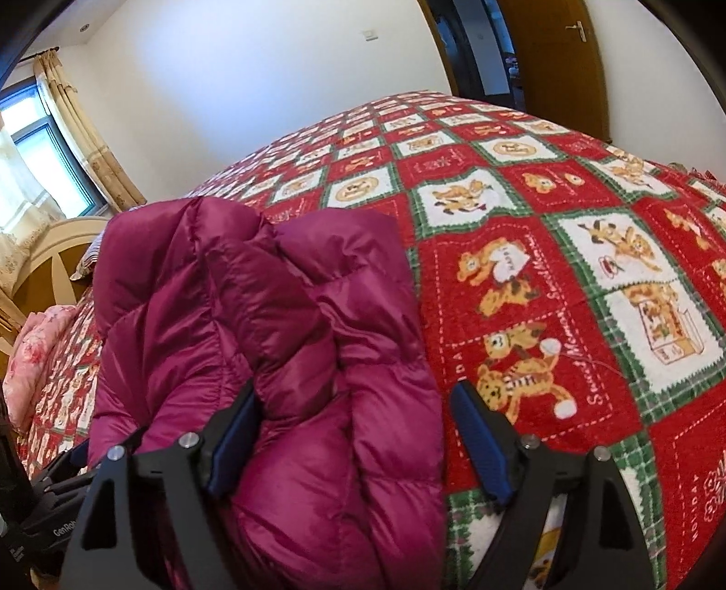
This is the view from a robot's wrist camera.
Estimate how far from the lens the surface at (x=448, y=188) is. No need to be exact. Answer: 0.23 m
Along the viewing direction, how far away is the surface at (x=403, y=229)? No need to be exact. Answer: 0.21 m
For this image, is the surface at (x=540, y=121) less than 0.15 m away from the camera? Yes or no? Answer: no
How far into the scene is the surface at (x=185, y=101), counting from the camera? No need to be exact. Answer: 1.44 m
